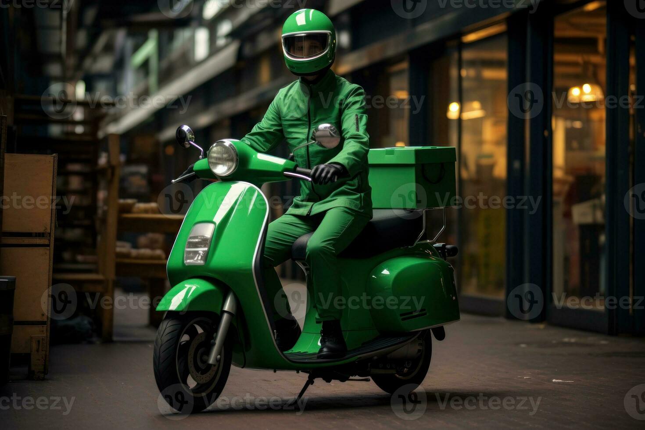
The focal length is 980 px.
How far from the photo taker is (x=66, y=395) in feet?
19.6

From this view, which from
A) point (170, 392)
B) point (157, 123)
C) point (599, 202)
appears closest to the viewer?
point (170, 392)

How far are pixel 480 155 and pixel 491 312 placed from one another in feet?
6.26

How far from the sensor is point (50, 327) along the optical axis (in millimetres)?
8961

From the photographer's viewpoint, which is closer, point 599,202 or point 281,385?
point 281,385

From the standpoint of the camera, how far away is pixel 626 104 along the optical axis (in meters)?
9.17

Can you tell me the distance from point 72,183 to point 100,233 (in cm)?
433

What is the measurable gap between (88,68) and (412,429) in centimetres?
4933

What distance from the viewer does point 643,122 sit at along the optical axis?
900 cm

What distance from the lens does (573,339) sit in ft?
30.0

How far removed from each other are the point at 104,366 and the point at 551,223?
203 inches

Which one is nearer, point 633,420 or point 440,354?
point 633,420

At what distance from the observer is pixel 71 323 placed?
30.1 ft

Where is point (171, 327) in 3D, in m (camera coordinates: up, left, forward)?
(-0.56, 0.75, 4.91)

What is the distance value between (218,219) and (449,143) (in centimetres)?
773

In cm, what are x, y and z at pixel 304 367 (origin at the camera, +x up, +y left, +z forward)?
(-82, 10, 527)

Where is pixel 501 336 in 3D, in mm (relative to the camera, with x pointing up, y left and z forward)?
(-1166, -1712, 9398)

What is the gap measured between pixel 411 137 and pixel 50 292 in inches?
283

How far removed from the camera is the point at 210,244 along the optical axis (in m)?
5.12

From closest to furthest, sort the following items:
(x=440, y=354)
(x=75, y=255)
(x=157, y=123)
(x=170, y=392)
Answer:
(x=170, y=392)
(x=440, y=354)
(x=75, y=255)
(x=157, y=123)

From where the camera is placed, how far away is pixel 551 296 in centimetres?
1032

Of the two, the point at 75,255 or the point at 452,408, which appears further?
the point at 75,255

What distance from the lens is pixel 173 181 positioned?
5219 mm
